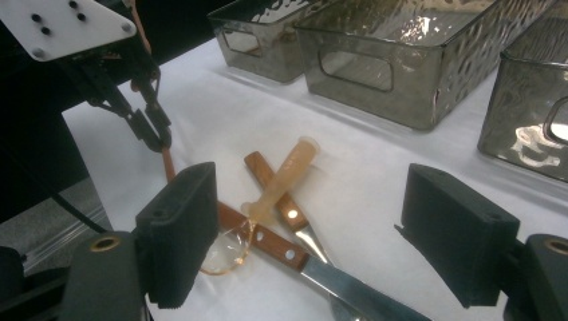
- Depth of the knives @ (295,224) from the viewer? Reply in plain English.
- Close to 197 mm.
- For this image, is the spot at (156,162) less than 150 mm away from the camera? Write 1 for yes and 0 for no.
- 0
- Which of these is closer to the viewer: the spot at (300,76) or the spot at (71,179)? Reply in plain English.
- The spot at (300,76) is the nearer one.
